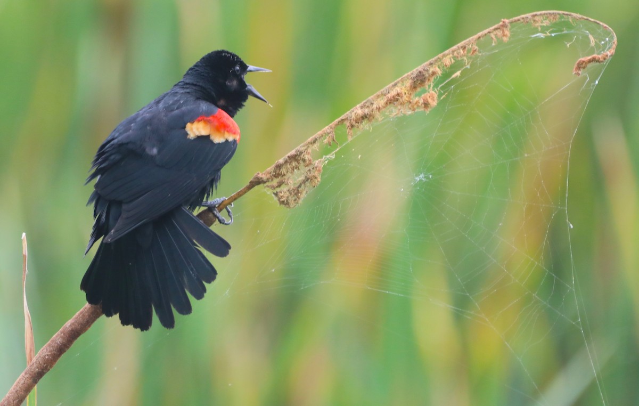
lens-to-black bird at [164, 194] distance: 60.2cm
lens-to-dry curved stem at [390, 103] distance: 52.1cm
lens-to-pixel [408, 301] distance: 65.9cm
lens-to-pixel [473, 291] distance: 67.4cm
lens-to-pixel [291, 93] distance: 70.4cm
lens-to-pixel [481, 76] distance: 68.1cm
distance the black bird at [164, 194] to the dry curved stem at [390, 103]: 17.4cm
